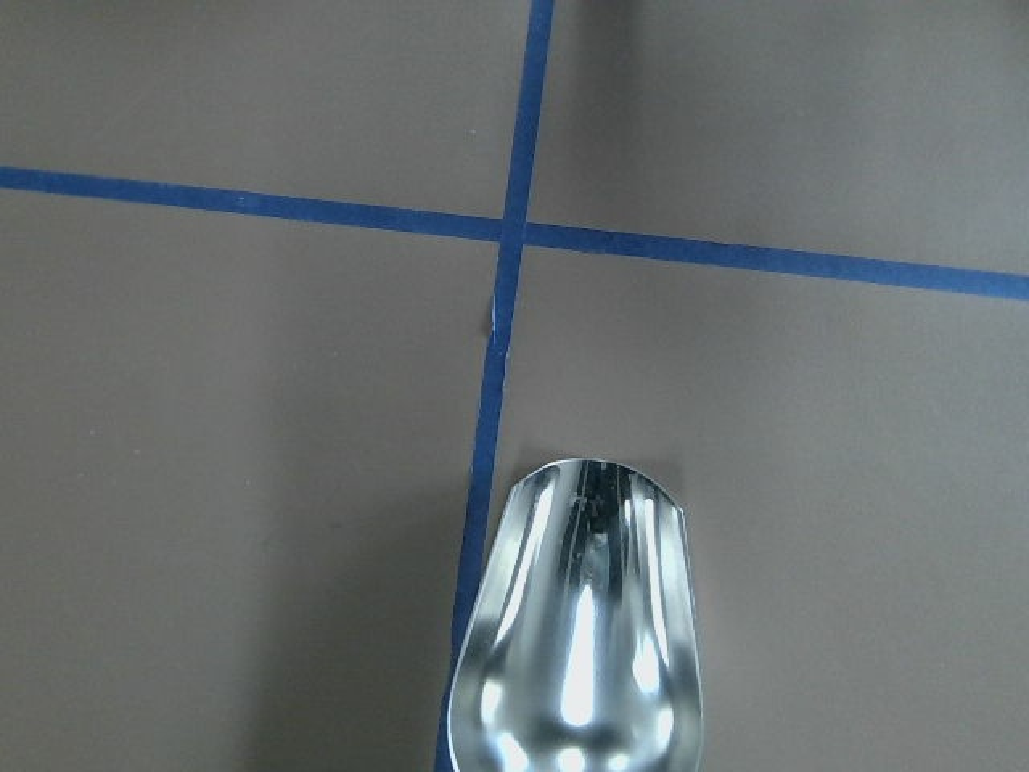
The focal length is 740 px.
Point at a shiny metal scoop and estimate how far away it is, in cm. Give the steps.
Position in the image: (576, 676)
Edge pixels: (473, 615), (692, 615)
Size in the image = 692 - 473 = 219 px
True size ~ 8.9 cm
Depth = focal length * true size / size in the image = 740 * 8.9 / 219 = 30.1 cm
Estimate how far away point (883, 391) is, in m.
0.314
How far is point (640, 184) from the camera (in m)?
0.322
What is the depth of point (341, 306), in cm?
33.2
